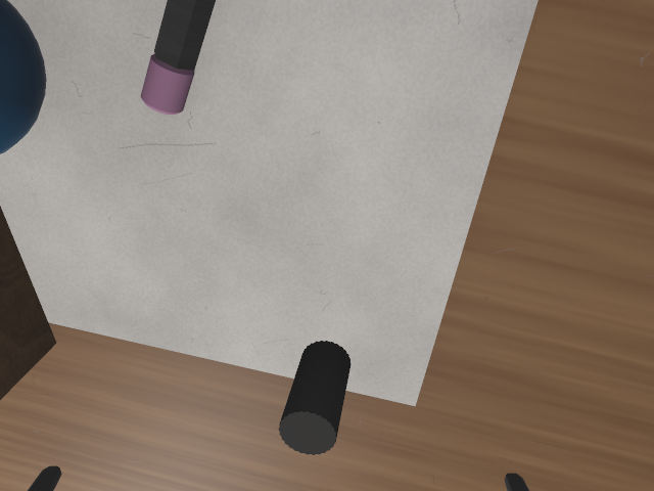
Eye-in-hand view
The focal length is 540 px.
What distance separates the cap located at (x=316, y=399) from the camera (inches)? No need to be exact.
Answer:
6 inches.
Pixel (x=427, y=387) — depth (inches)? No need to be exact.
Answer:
7 inches.
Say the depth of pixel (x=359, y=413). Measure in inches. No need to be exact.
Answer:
7 inches.
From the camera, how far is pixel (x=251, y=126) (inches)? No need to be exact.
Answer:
5 inches.
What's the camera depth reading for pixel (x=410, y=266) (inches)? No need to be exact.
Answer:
6 inches.
